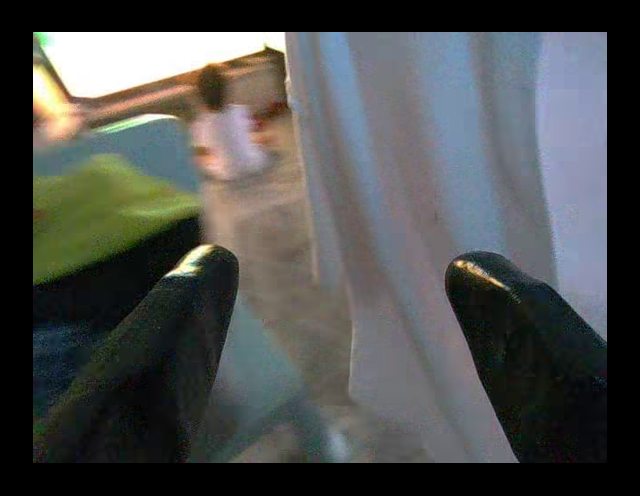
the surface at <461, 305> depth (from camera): 93 mm
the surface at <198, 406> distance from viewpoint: 71 mm
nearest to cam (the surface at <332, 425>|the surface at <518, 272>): the surface at <518, 272>
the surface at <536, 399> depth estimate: 65 mm
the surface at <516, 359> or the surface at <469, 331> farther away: the surface at <469, 331>
